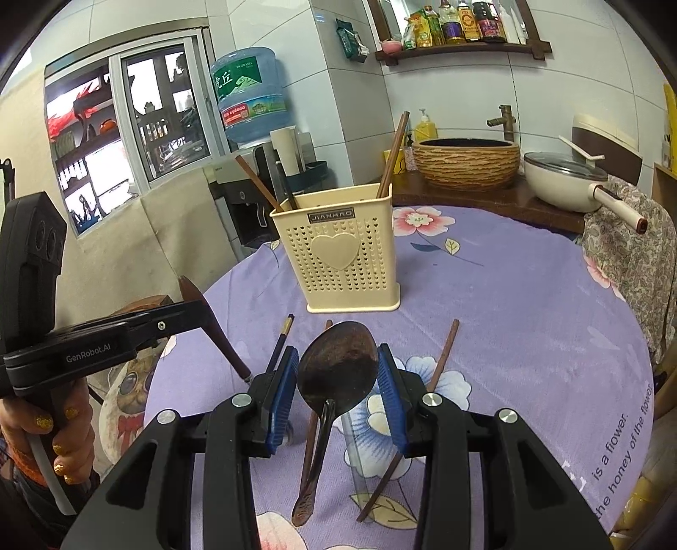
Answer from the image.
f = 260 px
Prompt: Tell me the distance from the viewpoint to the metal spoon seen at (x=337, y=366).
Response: 11 cm

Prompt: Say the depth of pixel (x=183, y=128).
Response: 86 cm

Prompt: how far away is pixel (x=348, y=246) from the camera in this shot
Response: 30 cm

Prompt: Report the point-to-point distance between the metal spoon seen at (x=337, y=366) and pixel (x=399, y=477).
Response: 14 cm

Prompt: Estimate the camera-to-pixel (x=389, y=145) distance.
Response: 105 cm

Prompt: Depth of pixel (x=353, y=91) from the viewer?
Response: 80 cm

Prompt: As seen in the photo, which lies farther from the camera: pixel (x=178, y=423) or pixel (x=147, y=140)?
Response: Pixel (x=147, y=140)

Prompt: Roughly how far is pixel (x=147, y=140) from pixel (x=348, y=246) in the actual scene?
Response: 111 cm

